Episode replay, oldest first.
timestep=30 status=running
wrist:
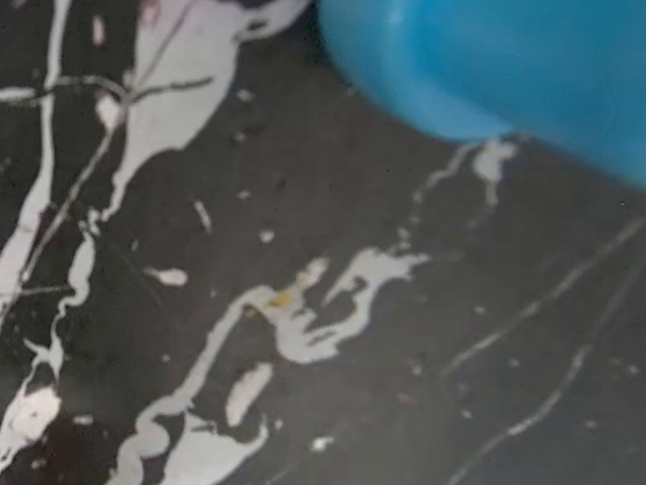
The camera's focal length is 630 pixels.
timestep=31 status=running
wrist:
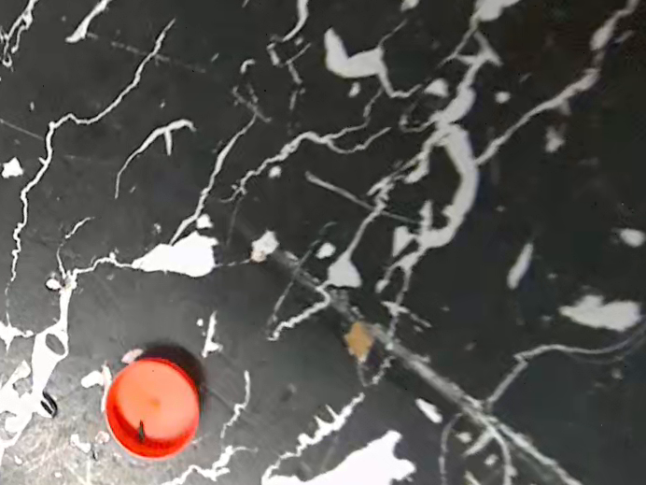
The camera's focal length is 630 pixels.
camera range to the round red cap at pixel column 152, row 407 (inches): 6.8
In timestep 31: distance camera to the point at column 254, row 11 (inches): 6.8
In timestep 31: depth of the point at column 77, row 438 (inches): 6.8
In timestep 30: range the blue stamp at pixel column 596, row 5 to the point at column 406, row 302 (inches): 2.2
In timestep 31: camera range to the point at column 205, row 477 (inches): 7.0
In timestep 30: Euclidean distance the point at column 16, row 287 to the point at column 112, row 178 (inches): 0.8
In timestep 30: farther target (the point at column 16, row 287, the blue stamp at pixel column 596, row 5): point at column 16, row 287
